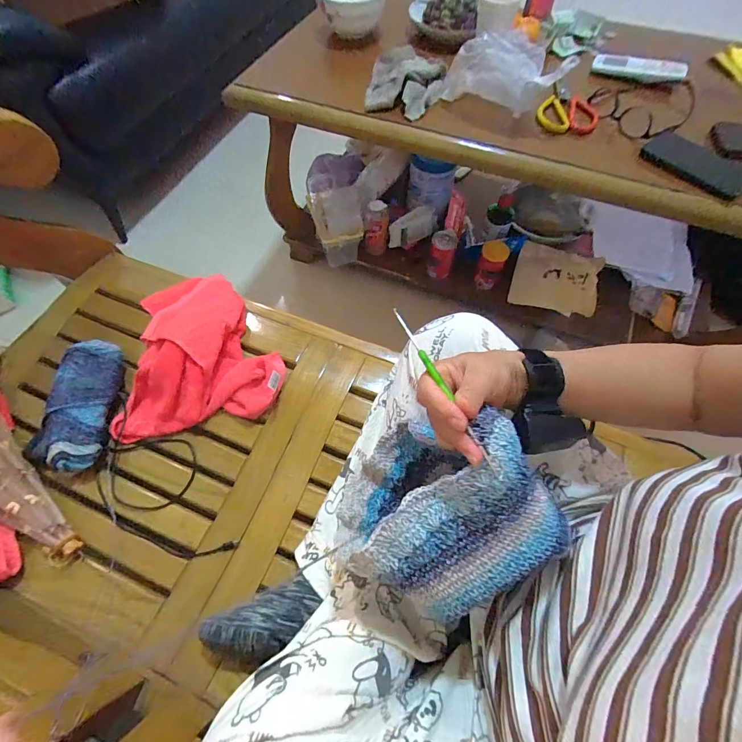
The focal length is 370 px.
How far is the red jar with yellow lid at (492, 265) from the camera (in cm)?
94.3
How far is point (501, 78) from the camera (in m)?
0.602
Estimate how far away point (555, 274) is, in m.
0.913
